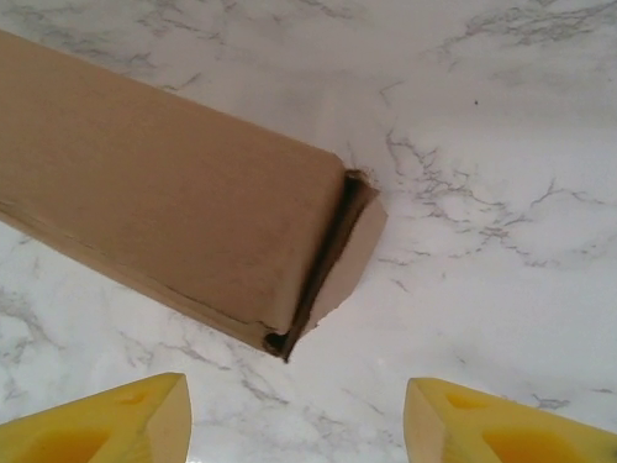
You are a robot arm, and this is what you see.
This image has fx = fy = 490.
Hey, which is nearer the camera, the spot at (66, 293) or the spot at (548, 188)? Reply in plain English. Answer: The nearer one is the spot at (548, 188).
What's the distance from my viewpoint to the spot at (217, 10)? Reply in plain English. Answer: It's about 307 millimetres away.
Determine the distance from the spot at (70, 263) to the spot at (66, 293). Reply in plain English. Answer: The distance is about 19 millimetres.
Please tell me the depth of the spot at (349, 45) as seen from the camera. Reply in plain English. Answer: I'd say 291 millimetres.
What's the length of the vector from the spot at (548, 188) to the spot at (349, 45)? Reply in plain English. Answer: About 141 millimetres, straight-line.
